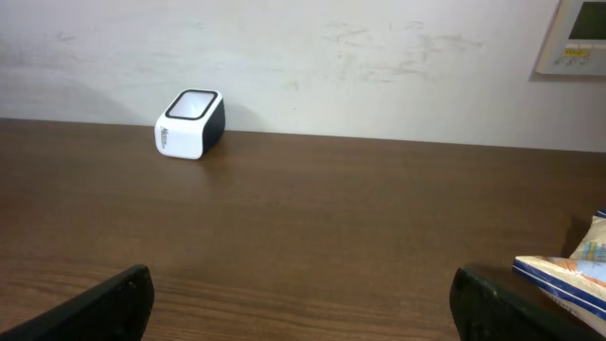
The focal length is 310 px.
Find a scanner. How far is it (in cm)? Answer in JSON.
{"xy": [189, 123], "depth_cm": 51.1}
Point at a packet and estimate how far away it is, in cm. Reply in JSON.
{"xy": [573, 265], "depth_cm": 25.0}
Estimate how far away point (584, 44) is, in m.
0.489
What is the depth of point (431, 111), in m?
0.583
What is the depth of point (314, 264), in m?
0.327
